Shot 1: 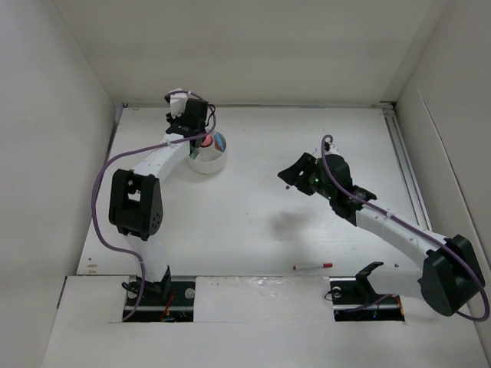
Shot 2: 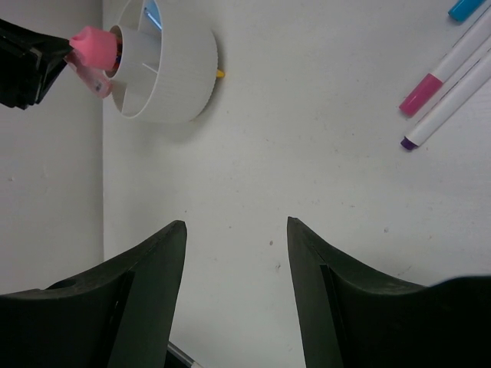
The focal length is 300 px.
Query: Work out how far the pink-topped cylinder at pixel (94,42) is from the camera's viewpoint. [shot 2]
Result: 0.323 m
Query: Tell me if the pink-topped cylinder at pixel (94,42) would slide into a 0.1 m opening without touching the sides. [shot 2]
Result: yes
